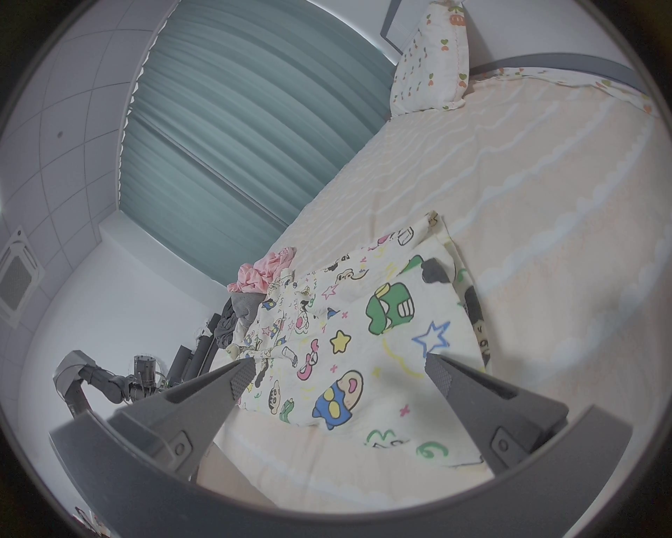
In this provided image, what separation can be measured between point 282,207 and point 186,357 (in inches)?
87.44

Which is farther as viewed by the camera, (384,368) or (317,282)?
(317,282)

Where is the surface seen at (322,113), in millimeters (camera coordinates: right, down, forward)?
(-100, -1191, 1120)

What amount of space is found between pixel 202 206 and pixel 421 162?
2233 mm

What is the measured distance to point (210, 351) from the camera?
2.019m

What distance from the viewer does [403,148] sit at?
0.425 metres

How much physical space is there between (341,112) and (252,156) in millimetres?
842

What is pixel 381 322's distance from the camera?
0.485 feet

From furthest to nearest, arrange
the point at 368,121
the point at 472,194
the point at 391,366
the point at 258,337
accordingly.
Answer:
the point at 368,121 > the point at 258,337 > the point at 472,194 > the point at 391,366

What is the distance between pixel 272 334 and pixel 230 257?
2210 millimetres

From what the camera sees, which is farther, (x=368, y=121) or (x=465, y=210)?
(x=368, y=121)

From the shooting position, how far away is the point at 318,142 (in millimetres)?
1273

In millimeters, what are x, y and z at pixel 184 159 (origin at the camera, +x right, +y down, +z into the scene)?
(-1542, -1114, 1332)

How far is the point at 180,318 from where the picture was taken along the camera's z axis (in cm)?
201.7

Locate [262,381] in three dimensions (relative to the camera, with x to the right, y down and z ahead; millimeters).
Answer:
(-137, 212, 293)

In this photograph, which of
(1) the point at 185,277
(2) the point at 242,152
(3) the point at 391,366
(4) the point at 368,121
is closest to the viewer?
(3) the point at 391,366

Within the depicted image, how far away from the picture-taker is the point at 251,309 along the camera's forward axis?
60.8 cm

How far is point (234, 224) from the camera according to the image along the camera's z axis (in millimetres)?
1848

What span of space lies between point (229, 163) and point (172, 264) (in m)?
1.844

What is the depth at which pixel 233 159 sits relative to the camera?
4.505ft

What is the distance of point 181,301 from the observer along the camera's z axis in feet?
6.814

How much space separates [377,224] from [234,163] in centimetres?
174.1

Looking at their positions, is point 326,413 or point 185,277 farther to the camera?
point 185,277
